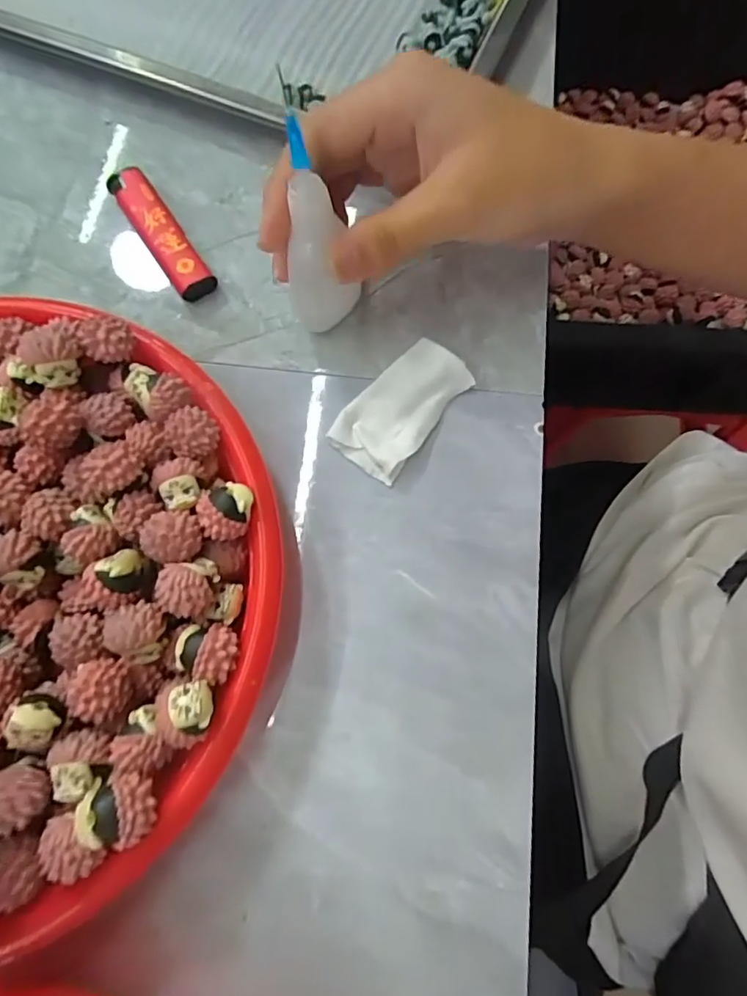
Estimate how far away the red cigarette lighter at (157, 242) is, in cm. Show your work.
Opposite edges: (118, 171), (204, 296)
Actual span: about 7.3 cm
Span in the image = sqrt((204 - 118)^2 + (296 - 171)^2) = 152 px
Focal length: about 530 px
Distance from the camera = focal length * actual span / span in the image = 530 * 7.3 / 152 = 25.5 cm
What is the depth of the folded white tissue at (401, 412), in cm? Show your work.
Opposite edges: (448, 349), (353, 463)
Actual span: about 6.5 cm
Span in the image = sqrt((448 - 353)^2 + (463 - 349)^2) = 148 px
Distance from the camera = focal length * actual span / span in the image = 530 * 6.5 / 148 = 23.3 cm
